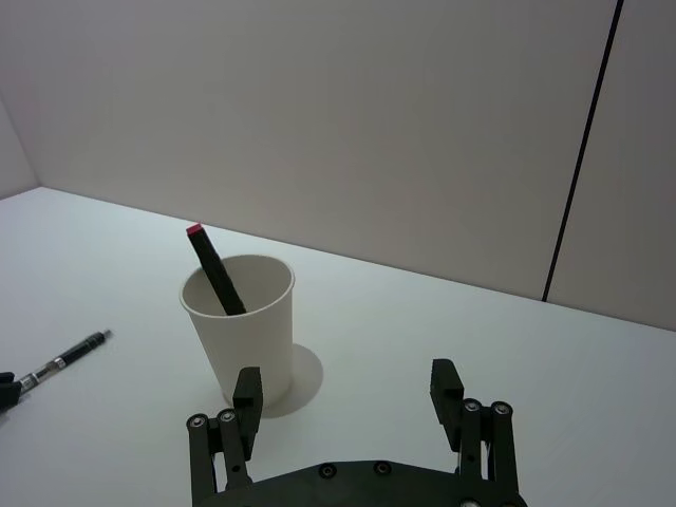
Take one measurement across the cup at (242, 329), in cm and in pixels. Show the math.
Real span: about 7.6 cm
Endpoints: (196, 329), (292, 331)
Span in the image = sqrt((292 - 196)^2 + (331 - 329)^2) = 96 px
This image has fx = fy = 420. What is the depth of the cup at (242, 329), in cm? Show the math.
Distance from the camera = focal length * real span / span in the image = 420 * 7.6 / 96 = 33.2 cm
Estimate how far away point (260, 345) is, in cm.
31.5
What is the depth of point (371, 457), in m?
0.33
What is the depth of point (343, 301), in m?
0.49
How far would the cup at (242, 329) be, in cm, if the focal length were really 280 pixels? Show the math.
Distance from the camera = focal length * real span / span in the image = 280 * 7.6 / 96 = 22.2 cm
